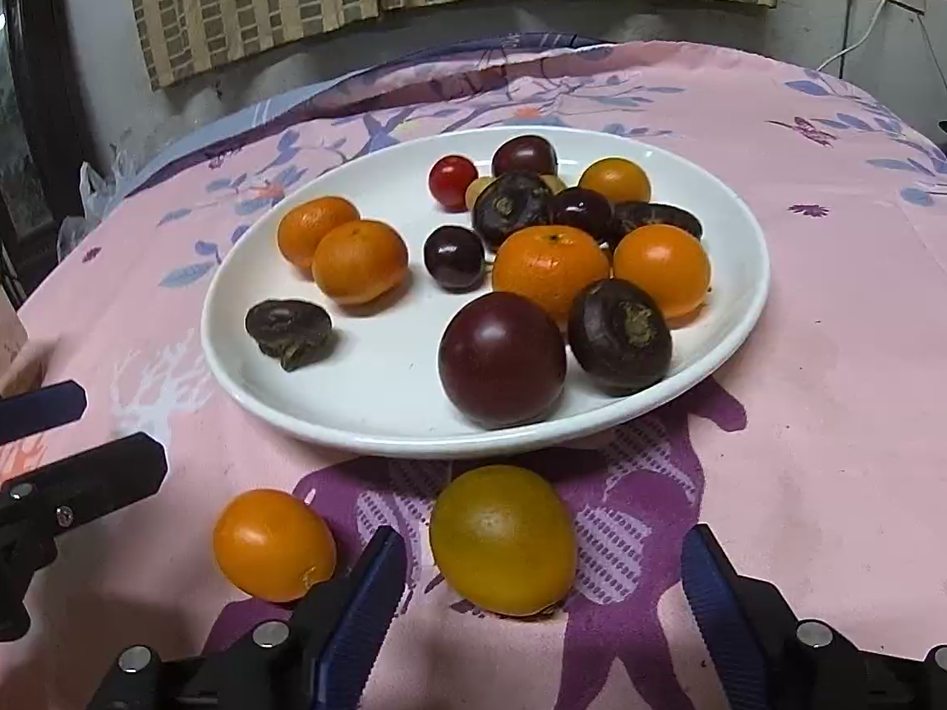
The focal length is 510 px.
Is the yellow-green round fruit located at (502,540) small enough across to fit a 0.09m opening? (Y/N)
Y

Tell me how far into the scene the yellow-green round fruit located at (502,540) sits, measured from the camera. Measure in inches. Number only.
4.6

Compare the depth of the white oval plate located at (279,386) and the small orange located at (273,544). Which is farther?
white oval plate

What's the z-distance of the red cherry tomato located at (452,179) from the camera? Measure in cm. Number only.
25.6

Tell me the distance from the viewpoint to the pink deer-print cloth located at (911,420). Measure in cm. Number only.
16.1

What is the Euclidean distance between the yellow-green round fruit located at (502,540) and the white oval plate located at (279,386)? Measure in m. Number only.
0.119

